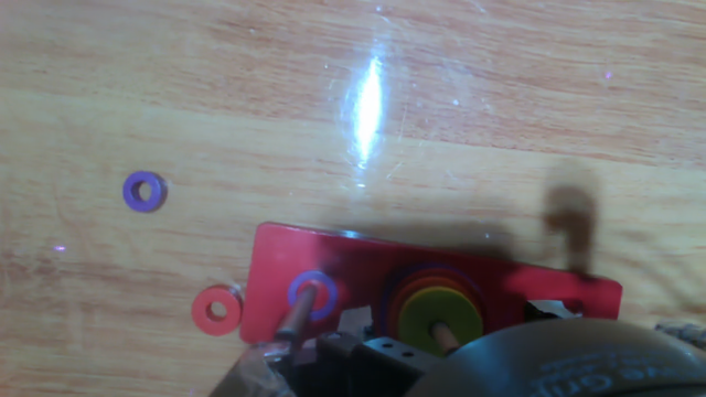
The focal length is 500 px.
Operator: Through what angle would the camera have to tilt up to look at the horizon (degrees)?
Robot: 87
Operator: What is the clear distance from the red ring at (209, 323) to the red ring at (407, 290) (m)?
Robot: 0.074
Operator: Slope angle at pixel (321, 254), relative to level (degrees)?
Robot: 2
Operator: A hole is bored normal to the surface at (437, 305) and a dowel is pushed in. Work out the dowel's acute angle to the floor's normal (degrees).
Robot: 4
